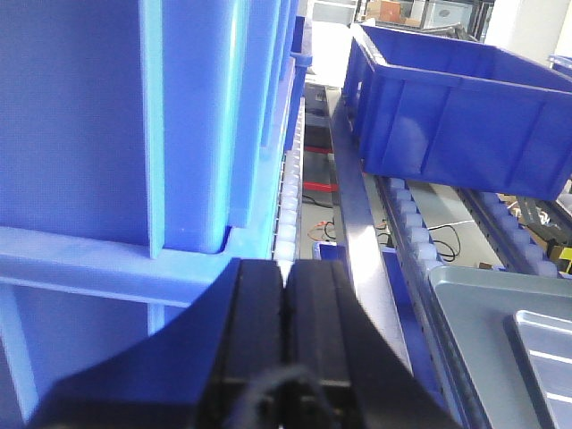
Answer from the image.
- Find out if the silver tray at pixel 545,357 is farther than 17 centimeters from the camera
Return a boolean.
= True
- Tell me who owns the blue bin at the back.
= The photo doesn't show who owns the blue bin, so I can't tell.
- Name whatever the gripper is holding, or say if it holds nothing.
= Nothing that can be seen.
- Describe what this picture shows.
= Large blue plastic bins sit around a conveyor with rows of rollers, with grey trays at the lower right and a dark, blurry gripper part in the foreground.
- Would you say the surface at 464,353 sits under 20 centimeters away from the camera? Return a boolean.
= False
